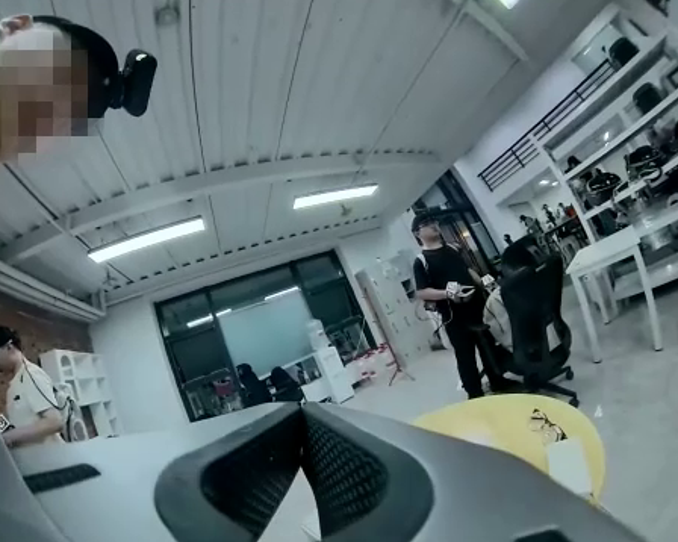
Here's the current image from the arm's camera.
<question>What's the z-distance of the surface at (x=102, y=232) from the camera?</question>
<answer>In this image, the depth of the surface at (x=102, y=232) is roughly 2.04 m.</answer>
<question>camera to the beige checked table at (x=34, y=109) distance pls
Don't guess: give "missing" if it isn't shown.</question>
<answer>missing</answer>
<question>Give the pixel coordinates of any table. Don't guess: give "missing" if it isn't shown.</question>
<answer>(x=497, y=421)</answer>
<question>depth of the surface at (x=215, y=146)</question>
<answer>The surface at (x=215, y=146) lies at roughly 2.07 m from the camera.</answer>
